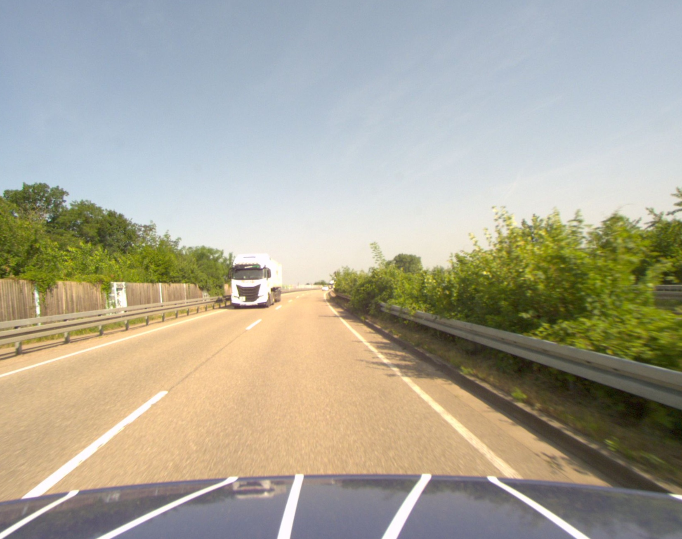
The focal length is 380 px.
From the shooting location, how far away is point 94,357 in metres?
8.77

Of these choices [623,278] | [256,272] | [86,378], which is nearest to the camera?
[623,278]

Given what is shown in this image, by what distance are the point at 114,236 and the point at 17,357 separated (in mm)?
54924

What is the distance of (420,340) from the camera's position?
9.80 metres

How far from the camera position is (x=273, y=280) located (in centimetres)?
2989

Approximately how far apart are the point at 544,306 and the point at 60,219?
58070mm

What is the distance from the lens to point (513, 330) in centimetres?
558

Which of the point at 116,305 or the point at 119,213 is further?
the point at 119,213

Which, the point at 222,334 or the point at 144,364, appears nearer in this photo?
the point at 144,364

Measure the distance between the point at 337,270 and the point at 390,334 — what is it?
24416mm

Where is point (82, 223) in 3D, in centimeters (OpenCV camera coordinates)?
(-3890, -688, 5246)

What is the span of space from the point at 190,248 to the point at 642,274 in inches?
1517

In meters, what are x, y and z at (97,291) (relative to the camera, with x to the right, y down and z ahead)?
(-11.81, 1.04, 16.81)

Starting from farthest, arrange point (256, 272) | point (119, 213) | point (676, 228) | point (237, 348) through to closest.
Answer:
point (119, 213) > point (256, 272) > point (676, 228) > point (237, 348)

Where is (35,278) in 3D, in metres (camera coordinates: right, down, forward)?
(-11.24, 0.32, 12.55)

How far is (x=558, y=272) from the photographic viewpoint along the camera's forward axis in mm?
5076

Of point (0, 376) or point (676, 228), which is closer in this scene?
point (0, 376)

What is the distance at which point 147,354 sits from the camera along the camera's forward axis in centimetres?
896

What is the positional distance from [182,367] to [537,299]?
6.55 metres

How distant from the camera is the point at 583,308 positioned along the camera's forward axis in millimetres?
4807

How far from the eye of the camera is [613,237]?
16.6 ft

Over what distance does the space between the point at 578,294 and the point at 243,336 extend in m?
9.52

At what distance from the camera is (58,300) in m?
13.9
